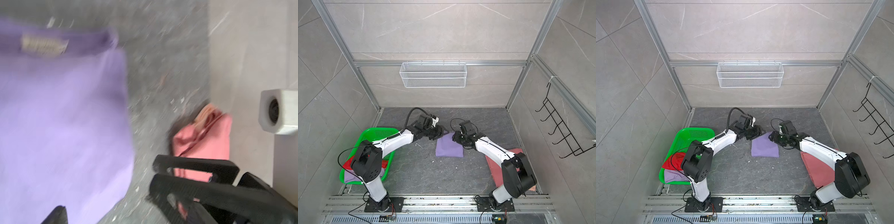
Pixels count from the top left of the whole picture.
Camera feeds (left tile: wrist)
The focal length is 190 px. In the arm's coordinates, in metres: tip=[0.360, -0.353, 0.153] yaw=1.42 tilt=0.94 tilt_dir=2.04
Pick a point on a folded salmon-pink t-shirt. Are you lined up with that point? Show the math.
Folded salmon-pink t-shirt: pixel (207, 134)
Going straight down, the gripper lands at: (17, 168)
Error right in the picture ≈ 0.378 m
Error up in the picture ≈ 0.003 m
Picture right, in the arm's axes = (cos(yaw), sin(yaw)) = (cos(1.42), sin(1.42)) = (0.150, 0.989)
Picture up, in the arm's axes = (-sin(yaw), cos(yaw)) = (-0.989, 0.150)
Move = error right × picture right + error up × picture up = 0.378 × (0.150, 0.989) + 0.003 × (-0.989, 0.150) = (0.054, 0.374) m
Target = tip + move = (0.360, -0.353) + (0.054, 0.374) = (0.414, 0.021) m
Length of the move = √(0.054² + 0.374²) = 0.378 m
Lined up (within 0.02 m)? 0.378 ≥ 0.02, so no
